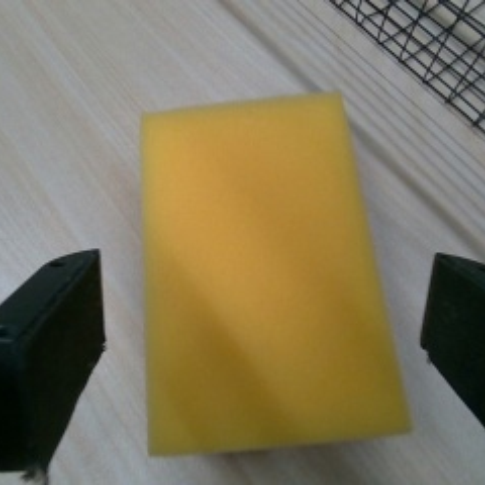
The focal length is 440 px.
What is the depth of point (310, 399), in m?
0.118
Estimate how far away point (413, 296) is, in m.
0.153
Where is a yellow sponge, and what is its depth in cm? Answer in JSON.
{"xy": [271, 368], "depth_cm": 12.1}
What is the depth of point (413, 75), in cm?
18.1
